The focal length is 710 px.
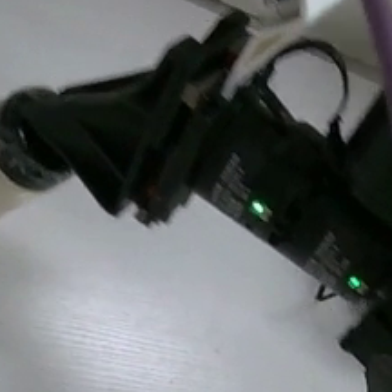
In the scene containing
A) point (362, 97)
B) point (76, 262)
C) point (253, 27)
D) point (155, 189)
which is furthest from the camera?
point (362, 97)

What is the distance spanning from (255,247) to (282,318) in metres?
0.07

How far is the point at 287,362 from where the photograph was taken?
1.911 feet

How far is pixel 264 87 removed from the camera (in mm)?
348

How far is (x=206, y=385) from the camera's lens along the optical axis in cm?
53.3

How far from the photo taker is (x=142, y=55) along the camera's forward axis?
0.63 m

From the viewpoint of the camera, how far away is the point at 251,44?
1.093ft

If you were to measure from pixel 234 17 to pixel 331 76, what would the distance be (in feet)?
1.37

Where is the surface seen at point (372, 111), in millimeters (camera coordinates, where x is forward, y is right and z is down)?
(298, 73, -34)

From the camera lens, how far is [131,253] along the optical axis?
545 millimetres

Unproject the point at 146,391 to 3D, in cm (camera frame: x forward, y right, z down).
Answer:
(50.5, -3.6, 14.2)

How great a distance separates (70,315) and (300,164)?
9.33 inches

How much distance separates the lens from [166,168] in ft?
1.15

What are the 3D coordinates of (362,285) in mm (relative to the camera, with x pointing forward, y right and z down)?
(329, 78, 42)

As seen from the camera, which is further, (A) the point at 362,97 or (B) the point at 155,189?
(A) the point at 362,97

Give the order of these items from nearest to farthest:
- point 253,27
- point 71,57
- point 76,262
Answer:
1. point 253,27
2. point 76,262
3. point 71,57

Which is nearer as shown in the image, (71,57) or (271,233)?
(271,233)

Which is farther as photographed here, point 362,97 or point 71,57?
point 362,97

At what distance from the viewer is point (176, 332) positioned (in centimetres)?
53.9

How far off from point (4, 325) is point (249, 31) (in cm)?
26.0

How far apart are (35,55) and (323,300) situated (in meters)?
0.32

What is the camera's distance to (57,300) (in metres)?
0.50

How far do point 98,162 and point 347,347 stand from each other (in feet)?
0.52
